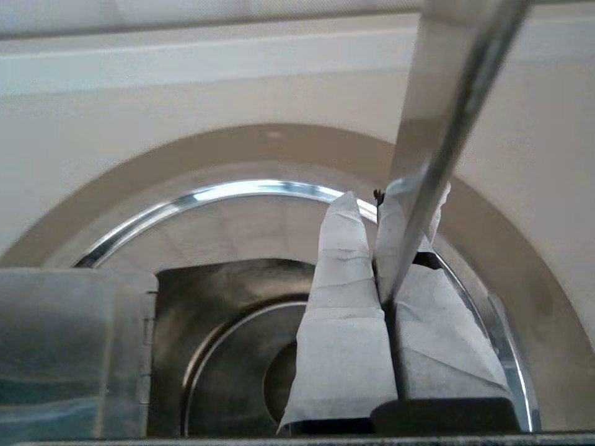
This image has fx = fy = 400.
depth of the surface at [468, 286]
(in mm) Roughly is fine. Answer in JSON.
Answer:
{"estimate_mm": 188}
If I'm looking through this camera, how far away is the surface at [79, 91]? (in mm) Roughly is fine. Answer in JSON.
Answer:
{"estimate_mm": 258}
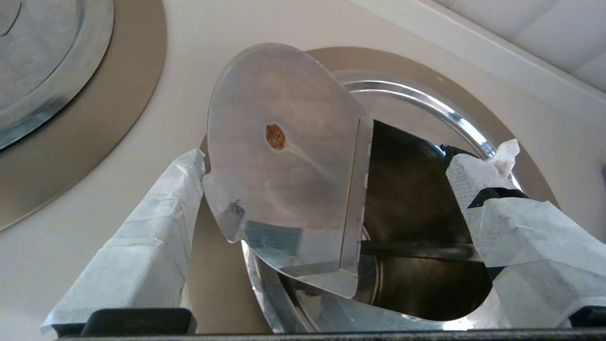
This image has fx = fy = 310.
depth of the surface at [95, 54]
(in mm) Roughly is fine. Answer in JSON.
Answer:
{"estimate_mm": 189}
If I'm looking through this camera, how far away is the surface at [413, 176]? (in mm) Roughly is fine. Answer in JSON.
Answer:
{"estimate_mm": 231}
